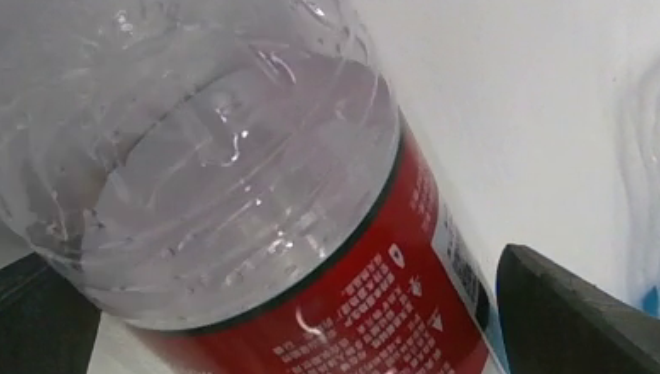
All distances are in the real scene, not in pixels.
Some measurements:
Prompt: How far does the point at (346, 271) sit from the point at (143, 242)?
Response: 29 millimeters.

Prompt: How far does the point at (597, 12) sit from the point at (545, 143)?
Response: 40 millimeters.

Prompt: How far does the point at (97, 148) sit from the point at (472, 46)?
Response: 112 millimeters.

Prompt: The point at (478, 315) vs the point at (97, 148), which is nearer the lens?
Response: The point at (97, 148).

